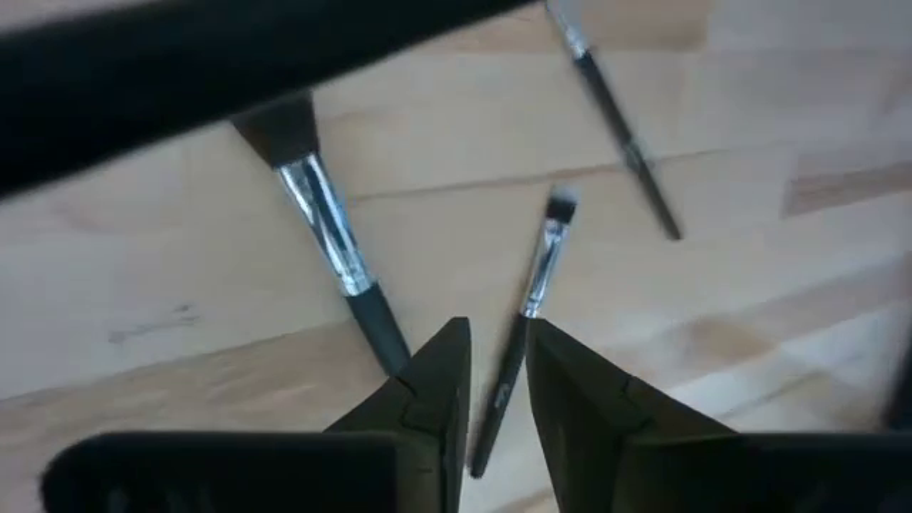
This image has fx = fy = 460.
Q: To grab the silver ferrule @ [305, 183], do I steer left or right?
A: left
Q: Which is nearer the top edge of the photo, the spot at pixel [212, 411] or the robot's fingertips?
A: the robot's fingertips
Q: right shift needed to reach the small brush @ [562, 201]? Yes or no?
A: yes
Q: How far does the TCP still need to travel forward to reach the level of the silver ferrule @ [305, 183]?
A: 4.2 cm
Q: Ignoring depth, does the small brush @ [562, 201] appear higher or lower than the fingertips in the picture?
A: higher
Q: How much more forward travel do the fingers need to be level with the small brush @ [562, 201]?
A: 8.8 cm
